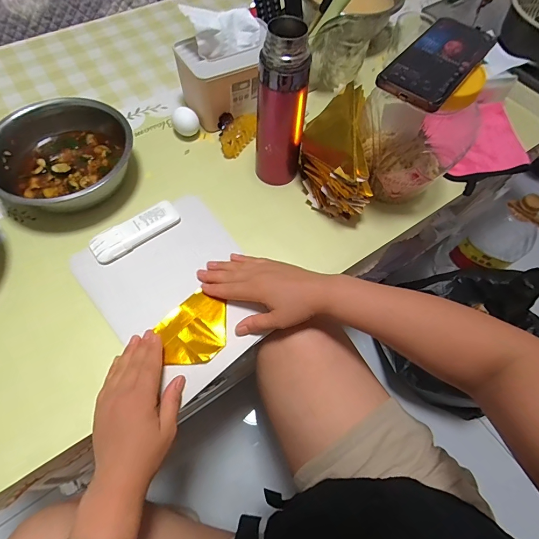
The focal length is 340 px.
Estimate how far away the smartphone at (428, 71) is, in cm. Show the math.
Edge pixels: (470, 26), (403, 101)
Real size across the view ≈ 11.5 cm
Size in pixels = √((470 − 403)² + (101 − 26)²) = 101 px
Distance = focal length × real size / size in pixels = 340 × 11.5 / 101 = 38.7 cm
